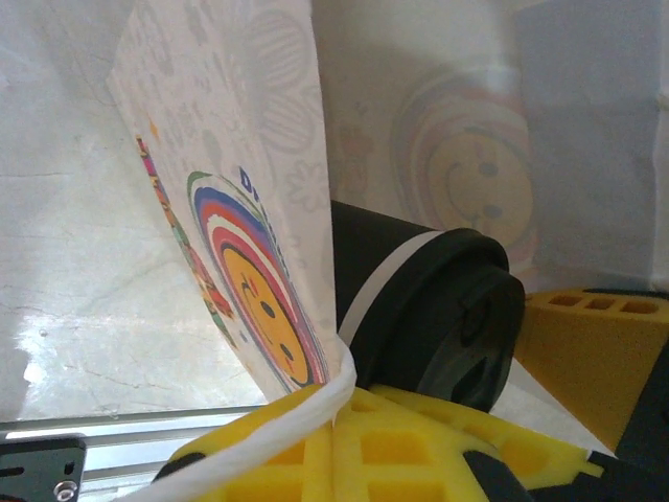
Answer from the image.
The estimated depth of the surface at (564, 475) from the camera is 8 centimetres.
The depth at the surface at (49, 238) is 27 centimetres.
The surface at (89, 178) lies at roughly 27 centimetres from the camera.
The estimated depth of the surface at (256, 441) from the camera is 7 centimetres.
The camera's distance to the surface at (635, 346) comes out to 13 centimetres.
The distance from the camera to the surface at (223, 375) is 35 centimetres.
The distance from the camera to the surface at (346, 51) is 32 centimetres.
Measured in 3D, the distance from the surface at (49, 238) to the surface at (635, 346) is 32 centimetres.
